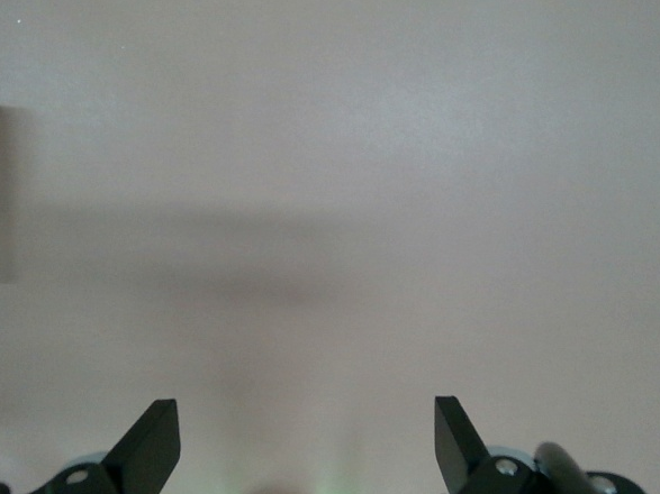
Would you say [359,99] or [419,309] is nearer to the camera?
[359,99]

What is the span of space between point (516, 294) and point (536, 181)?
0.525 feet

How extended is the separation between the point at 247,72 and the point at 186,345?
1.314 ft

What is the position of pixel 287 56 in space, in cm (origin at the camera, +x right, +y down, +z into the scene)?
(-5.6, -24.8, 56.5)

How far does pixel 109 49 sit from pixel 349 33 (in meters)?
0.317

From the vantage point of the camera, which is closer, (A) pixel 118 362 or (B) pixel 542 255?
(B) pixel 542 255

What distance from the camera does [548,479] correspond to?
10.6 centimetres

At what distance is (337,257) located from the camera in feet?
2.014

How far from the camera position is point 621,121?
0.558 metres

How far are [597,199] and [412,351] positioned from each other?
0.330m

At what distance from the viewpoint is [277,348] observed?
2.118 feet

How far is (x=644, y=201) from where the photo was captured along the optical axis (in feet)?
1.889

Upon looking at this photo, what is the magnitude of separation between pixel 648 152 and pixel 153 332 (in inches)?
28.93

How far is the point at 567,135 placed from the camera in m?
0.565

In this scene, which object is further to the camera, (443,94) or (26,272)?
(26,272)

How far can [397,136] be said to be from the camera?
1.894 ft

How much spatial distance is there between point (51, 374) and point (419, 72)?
0.704 m

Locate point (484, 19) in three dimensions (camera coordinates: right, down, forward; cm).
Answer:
(19.5, -28.8, 54.3)

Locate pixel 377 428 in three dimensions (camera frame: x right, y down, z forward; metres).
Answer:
(0.072, 0.278, 0.663)

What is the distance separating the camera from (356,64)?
1.844 ft

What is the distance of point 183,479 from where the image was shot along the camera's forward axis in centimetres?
69.9
